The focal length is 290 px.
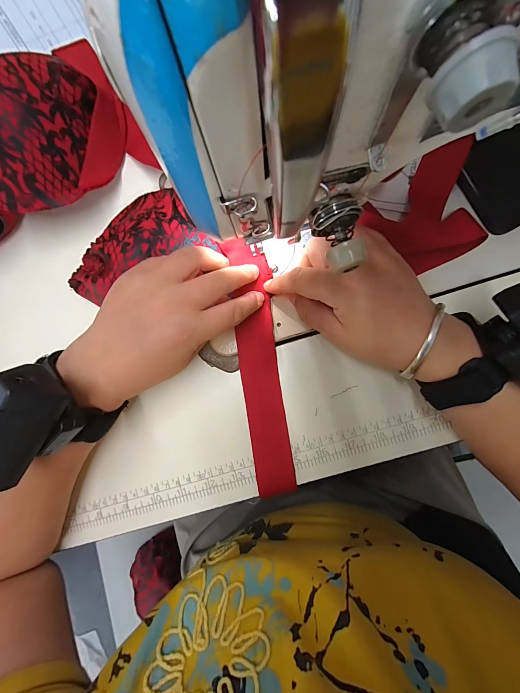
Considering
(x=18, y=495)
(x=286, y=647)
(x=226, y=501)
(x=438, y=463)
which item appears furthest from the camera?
(x=438, y=463)

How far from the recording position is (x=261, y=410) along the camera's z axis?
254 millimetres

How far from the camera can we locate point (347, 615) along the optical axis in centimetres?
18.6

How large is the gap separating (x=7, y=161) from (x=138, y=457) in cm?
25.0

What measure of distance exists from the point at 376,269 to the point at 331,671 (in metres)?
0.244

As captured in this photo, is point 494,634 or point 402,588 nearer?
point 494,634

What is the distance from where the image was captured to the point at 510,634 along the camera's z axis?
0.559ft

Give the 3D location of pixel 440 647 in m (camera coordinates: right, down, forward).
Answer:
(0.107, 0.178, 0.172)

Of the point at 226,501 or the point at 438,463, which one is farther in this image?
the point at 438,463

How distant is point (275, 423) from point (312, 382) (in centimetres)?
4.8

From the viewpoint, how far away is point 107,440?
26.2 centimetres

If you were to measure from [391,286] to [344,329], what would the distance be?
42 mm

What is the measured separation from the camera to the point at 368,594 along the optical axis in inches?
7.95

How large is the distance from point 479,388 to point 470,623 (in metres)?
0.142

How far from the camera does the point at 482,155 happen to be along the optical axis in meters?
0.301

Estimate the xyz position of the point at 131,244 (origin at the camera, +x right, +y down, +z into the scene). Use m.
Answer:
(-0.102, -0.080, 0.232)

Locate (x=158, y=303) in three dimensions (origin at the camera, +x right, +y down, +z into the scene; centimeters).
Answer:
(-6.7, -2.8, 19.5)

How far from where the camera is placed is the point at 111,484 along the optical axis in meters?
0.262

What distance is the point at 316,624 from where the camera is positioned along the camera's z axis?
0.192 m

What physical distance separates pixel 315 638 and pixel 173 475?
152 millimetres

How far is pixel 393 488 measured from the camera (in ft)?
1.189

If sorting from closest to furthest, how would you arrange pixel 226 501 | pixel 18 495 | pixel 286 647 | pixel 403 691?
pixel 403 691 → pixel 286 647 → pixel 18 495 → pixel 226 501

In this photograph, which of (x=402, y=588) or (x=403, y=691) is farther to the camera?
(x=402, y=588)
